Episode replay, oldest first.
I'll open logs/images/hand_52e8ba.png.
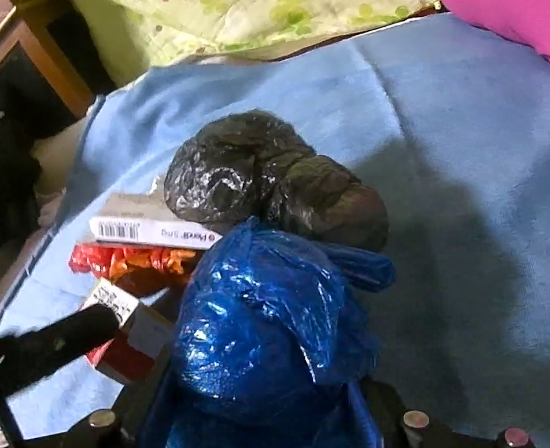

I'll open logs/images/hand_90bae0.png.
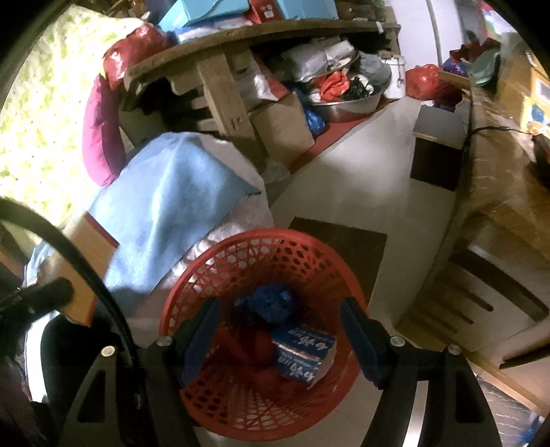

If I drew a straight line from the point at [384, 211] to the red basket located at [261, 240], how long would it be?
21.2 in

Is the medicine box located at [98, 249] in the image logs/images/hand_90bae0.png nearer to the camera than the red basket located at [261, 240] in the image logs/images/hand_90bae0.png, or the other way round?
the medicine box

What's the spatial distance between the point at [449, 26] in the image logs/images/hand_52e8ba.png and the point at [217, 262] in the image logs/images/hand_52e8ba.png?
20.1 in

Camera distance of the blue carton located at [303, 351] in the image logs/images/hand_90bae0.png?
9.1 in

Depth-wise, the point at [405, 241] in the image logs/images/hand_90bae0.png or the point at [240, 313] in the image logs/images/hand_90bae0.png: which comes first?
the point at [240, 313] in the image logs/images/hand_90bae0.png

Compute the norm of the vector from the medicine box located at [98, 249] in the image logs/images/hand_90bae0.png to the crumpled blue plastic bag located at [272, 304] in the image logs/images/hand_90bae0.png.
8.6 in

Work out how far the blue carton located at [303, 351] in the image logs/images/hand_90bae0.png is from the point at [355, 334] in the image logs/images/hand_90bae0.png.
6.5 in

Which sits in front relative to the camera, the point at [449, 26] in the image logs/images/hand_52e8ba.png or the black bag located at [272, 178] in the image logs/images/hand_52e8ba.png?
the black bag located at [272, 178] in the image logs/images/hand_52e8ba.png

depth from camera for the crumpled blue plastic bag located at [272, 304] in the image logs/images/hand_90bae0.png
10.8 in

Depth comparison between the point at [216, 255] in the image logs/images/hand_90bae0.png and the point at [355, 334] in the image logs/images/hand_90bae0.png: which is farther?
the point at [216, 255] in the image logs/images/hand_90bae0.png

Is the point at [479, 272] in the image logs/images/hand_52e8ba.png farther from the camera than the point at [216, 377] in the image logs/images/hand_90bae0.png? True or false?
false

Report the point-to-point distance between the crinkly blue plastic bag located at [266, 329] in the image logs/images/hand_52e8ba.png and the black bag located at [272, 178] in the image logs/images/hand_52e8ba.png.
3.1 in

